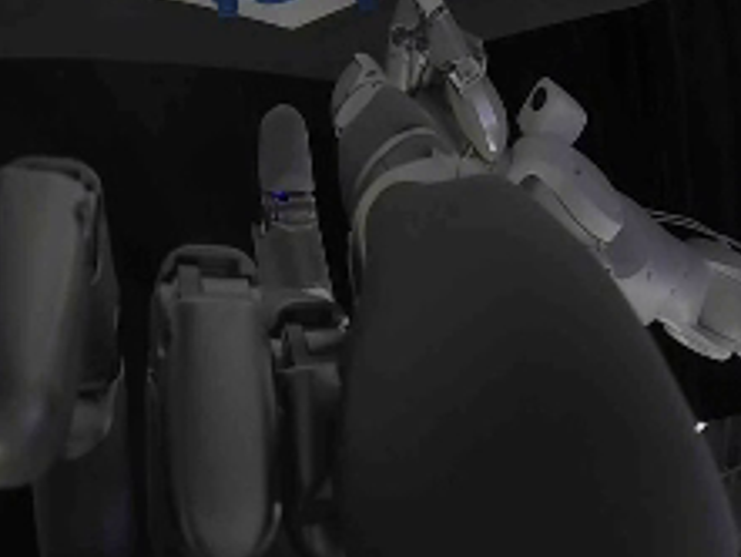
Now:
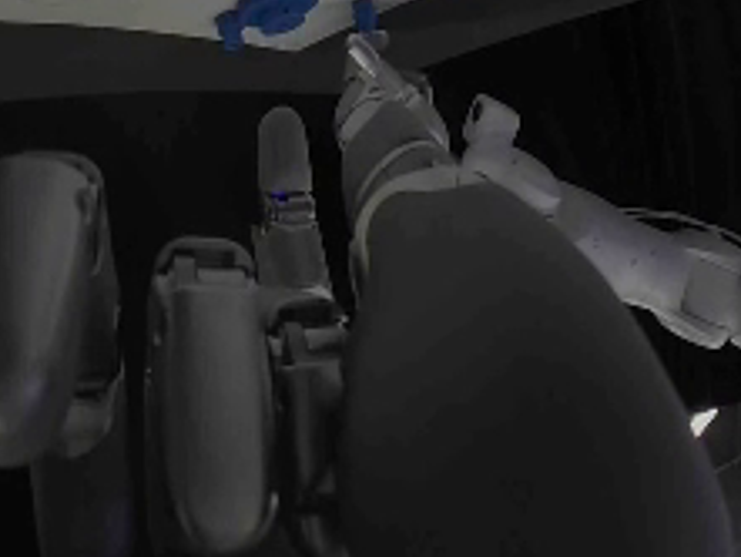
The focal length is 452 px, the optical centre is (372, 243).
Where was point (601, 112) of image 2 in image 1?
[600, 118]
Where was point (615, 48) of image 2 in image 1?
[616, 55]
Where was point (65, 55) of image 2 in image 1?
[54, 12]
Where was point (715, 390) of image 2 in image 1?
[705, 404]
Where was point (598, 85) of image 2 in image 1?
[598, 91]
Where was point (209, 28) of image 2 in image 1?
out of view
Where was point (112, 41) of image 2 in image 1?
[103, 1]
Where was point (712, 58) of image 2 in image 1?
[713, 71]
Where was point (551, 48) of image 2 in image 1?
[552, 50]
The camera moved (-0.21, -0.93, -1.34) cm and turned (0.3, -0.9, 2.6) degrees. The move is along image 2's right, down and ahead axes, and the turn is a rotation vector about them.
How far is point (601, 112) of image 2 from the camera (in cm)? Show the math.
Match in image 1: (600, 118)
Lens distortion: too large to triangulate
Depth by eye ≈ 120.3 cm
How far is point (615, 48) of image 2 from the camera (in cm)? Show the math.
Match in image 1: (616, 55)
Lens distortion: too large to triangulate
Depth by eye ≈ 120.6 cm
